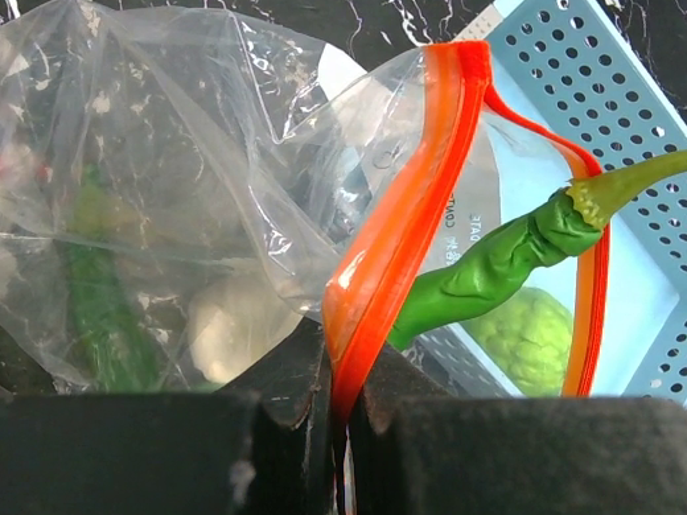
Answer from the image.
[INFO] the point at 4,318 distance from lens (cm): 25.5
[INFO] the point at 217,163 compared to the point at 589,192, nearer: point at 589,192
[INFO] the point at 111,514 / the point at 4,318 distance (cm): 27.3
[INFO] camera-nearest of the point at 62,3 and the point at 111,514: point at 111,514
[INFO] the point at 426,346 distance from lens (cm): 32.0
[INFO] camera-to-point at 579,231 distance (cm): 13.0
